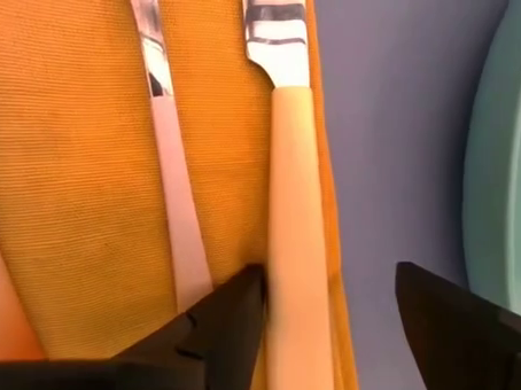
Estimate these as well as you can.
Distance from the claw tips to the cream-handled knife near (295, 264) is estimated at 14 mm.
